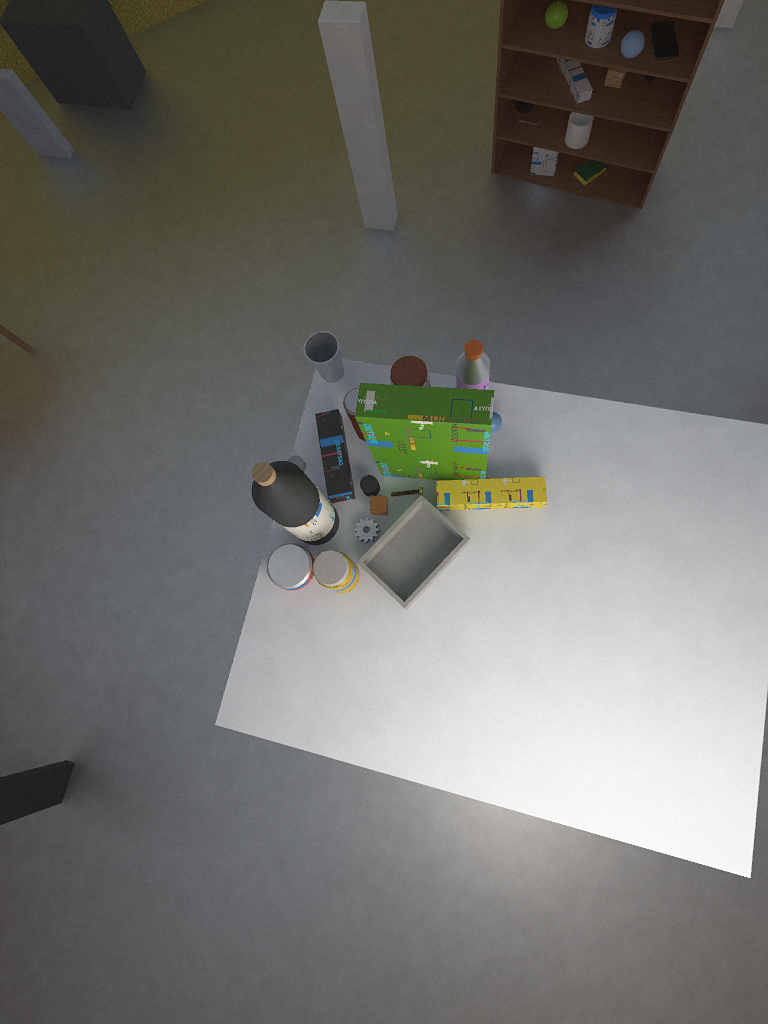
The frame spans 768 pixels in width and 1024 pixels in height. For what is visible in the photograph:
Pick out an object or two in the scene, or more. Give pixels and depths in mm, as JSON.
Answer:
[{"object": "box", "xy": [426, 430], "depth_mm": 857}, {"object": "can", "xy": [290, 566], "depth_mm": 1055}]

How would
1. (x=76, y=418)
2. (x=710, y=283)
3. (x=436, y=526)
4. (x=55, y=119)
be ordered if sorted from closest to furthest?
(x=436, y=526), (x=710, y=283), (x=76, y=418), (x=55, y=119)

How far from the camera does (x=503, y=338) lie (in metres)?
2.165

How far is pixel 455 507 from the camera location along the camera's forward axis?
3.463 ft

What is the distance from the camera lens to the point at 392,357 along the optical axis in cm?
220.7

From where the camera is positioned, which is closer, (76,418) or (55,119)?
(76,418)

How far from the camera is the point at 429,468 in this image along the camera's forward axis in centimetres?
103.1

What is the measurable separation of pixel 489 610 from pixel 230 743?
1299 mm

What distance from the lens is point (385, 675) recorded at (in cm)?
102.0

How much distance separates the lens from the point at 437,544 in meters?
1.061

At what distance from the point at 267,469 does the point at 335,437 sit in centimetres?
31.4

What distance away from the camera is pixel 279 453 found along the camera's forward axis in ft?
7.127

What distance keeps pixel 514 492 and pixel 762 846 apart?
146.2 centimetres

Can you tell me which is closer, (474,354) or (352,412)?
(474,354)

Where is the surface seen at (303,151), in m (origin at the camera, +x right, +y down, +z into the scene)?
(-0.347, -1.554, 2.502)

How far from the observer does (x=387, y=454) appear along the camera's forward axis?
3.230 feet

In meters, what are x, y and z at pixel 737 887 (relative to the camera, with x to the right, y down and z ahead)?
(1.007, 1.070, 1.655)

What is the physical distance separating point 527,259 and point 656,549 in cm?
160.3
